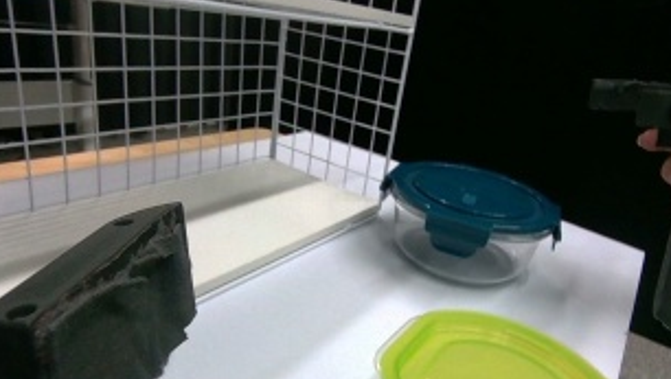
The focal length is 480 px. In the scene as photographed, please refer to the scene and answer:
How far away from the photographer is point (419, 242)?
42.6cm

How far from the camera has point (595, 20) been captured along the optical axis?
1060 millimetres

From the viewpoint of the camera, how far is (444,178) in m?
0.424

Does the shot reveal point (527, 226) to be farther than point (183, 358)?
Yes

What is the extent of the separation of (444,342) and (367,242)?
0.218 metres

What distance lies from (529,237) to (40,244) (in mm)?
351

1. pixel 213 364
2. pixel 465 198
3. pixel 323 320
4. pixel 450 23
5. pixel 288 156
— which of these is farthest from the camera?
pixel 450 23

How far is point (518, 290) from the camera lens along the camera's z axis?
1.303 feet

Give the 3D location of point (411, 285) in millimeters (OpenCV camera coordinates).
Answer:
(62, 79, 382)

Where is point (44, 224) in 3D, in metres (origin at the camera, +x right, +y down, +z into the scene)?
(-0.210, 0.026, 0.366)

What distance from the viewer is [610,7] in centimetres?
103.5

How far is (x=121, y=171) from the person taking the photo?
0.490 meters

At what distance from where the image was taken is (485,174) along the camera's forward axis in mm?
455

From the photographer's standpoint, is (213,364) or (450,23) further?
(450,23)

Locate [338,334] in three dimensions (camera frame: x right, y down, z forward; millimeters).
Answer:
(3, 96, 314)

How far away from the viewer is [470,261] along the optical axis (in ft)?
1.371

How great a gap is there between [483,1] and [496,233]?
1.046 meters

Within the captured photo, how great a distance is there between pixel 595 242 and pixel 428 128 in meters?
0.902

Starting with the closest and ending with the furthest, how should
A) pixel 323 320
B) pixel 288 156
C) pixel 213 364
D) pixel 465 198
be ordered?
pixel 213 364 → pixel 323 320 → pixel 465 198 → pixel 288 156

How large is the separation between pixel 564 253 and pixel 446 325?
30.4 cm

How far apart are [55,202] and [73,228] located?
68mm

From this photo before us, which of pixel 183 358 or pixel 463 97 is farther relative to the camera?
pixel 463 97

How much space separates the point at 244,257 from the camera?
362 millimetres
